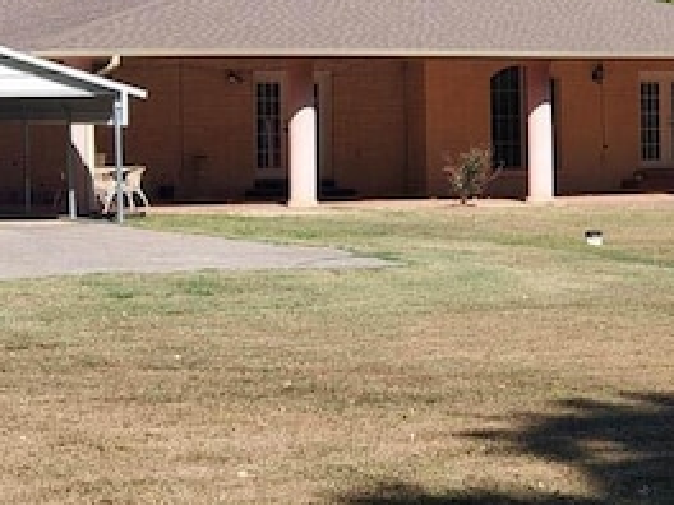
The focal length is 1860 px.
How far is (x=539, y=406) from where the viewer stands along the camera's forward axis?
34.4 ft

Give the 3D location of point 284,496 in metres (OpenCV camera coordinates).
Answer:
(-0.22, 1.04, 8.00)

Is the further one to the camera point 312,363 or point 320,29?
point 320,29

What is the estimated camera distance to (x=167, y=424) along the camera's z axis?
32.0 ft

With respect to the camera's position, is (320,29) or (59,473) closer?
(59,473)

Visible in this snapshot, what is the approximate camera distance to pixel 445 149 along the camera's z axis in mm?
32237

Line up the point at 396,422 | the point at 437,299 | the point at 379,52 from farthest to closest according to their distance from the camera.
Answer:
1. the point at 379,52
2. the point at 437,299
3. the point at 396,422

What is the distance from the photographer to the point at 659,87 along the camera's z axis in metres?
34.6

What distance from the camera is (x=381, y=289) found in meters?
16.8

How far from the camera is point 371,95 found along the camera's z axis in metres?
32.4

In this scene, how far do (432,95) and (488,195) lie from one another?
2044 mm

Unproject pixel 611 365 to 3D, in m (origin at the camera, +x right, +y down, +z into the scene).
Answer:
(1.79, 0.74, 12.29)

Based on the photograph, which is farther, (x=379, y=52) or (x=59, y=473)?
(x=379, y=52)

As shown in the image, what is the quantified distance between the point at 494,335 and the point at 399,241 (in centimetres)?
849

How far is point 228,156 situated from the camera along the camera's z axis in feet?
102

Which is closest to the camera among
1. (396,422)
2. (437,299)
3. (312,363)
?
(396,422)

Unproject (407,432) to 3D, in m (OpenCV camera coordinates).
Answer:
(0.36, 0.92, 9.59)

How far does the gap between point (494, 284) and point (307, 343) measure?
462 centimetres

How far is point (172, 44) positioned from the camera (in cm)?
2648

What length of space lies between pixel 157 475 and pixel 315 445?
1043 mm

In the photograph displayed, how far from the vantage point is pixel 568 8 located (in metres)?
32.2

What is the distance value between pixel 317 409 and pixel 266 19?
1883 cm

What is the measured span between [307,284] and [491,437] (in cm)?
776
